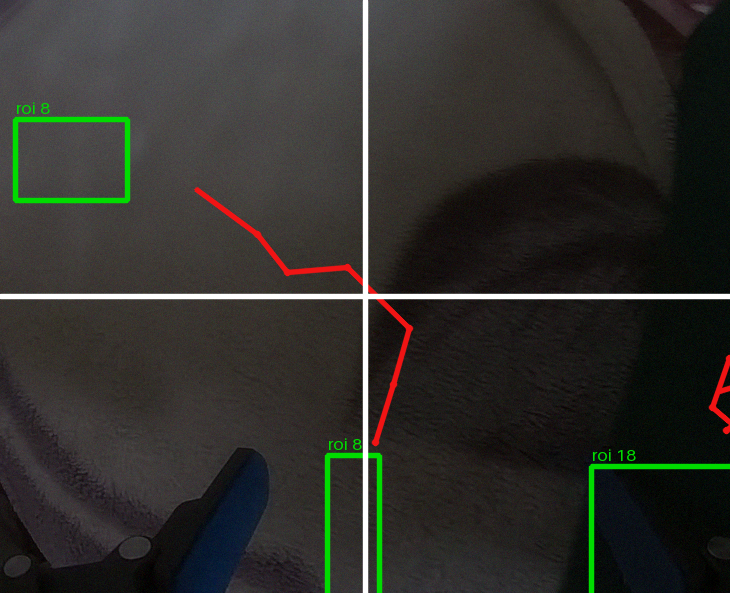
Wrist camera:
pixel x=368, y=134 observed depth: 15.6 cm
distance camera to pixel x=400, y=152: 15.4 cm
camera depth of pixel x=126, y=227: 15.7 cm
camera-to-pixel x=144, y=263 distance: 15.3 cm
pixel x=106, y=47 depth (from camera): 18.0 cm
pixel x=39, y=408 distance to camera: 14.6 cm
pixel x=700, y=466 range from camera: 8.4 cm
